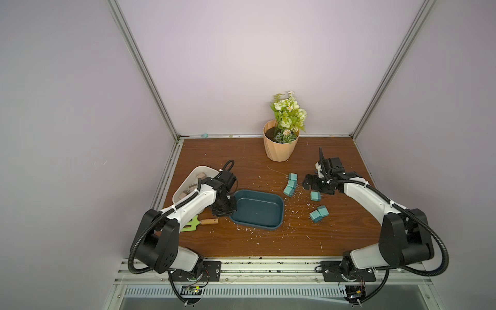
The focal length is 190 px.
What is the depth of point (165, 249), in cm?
42.5
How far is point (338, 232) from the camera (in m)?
0.85
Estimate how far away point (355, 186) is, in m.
0.58
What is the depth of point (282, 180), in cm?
102.8
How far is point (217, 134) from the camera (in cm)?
128.8
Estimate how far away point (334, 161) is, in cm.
71.3
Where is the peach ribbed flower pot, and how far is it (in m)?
(276, 150), 0.999 m
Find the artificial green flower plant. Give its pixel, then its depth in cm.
(290, 118), 92.4 cm
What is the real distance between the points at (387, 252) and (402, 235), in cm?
6.1
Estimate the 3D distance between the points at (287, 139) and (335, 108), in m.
0.39
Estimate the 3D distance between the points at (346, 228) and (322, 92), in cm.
69.4
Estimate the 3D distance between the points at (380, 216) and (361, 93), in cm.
76.5
